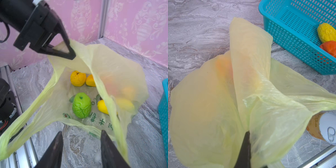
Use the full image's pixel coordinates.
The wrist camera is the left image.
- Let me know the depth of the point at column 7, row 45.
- 475 mm
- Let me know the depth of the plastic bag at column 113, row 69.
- 234 mm
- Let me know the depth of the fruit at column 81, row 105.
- 299 mm
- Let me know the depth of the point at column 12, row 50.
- 500 mm
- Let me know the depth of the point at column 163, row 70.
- 515 mm
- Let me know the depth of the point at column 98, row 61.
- 210 mm
